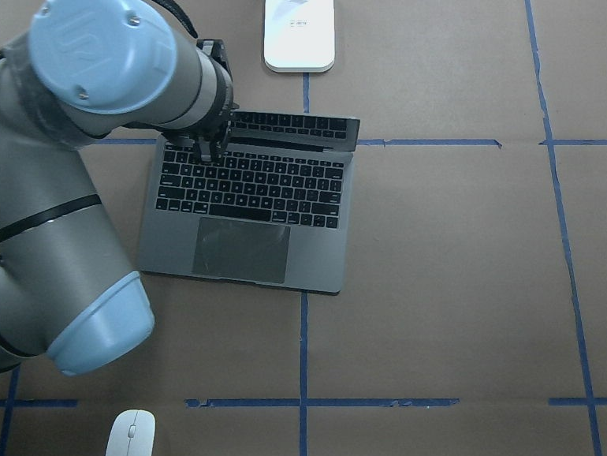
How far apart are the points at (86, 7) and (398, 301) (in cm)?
60.4
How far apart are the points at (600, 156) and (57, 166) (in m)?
0.82
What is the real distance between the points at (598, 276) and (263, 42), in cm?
65.1
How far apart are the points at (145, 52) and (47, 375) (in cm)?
60.9
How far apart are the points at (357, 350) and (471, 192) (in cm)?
30.4
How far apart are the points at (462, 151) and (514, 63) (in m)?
0.20
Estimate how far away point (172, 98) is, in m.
0.39
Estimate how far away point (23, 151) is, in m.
0.36
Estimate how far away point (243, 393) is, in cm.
76.2
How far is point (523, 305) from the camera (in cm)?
80.3
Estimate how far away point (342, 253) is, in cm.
82.2
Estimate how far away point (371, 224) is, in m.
0.85
